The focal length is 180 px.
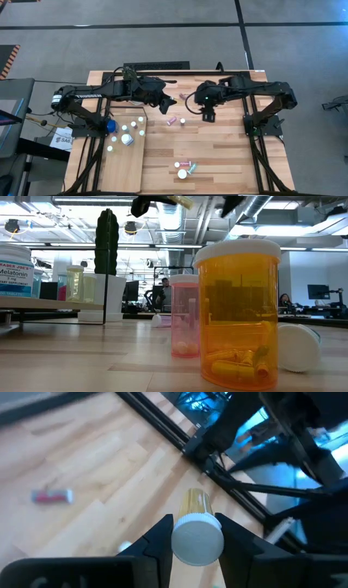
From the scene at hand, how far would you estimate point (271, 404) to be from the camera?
0.609ft

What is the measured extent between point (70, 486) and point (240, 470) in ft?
1.108

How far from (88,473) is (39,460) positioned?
0.095 meters

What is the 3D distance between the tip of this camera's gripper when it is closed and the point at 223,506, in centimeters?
51.2

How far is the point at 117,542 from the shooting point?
0.367 m

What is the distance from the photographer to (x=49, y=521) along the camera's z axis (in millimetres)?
321

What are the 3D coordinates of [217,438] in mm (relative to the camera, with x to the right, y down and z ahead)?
(126, -161, 533)

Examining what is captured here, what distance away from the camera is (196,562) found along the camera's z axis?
86 mm

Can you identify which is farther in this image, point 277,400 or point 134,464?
point 134,464

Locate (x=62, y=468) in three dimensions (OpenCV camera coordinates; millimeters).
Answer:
(-243, -50, 376)

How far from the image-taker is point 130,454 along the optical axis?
0.489 meters

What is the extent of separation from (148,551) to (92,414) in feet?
1.734

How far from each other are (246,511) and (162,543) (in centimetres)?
64.4

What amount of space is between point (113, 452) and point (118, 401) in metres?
0.211

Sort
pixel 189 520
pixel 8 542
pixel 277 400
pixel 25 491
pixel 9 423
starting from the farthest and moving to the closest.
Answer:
1. pixel 9 423
2. pixel 25 491
3. pixel 8 542
4. pixel 277 400
5. pixel 189 520

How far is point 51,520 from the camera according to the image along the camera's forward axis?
32.3cm

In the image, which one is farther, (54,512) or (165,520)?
(54,512)

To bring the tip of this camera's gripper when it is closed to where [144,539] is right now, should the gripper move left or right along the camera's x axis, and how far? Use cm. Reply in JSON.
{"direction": "left", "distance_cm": 2.3}

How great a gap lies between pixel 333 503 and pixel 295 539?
0.843 feet

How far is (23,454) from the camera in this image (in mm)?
348

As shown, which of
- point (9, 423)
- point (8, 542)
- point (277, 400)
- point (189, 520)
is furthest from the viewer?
point (9, 423)

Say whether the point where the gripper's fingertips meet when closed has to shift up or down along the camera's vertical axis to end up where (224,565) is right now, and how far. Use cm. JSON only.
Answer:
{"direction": "down", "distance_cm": 1.8}

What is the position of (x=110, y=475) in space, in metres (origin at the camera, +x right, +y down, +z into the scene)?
(-0.158, -0.039, 0.428)

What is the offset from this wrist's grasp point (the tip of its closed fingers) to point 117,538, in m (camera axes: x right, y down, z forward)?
(-0.134, 0.080, 0.261)

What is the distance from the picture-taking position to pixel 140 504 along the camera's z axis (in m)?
0.435

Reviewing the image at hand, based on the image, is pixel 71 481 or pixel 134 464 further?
pixel 134 464

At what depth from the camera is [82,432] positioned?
0.440 metres
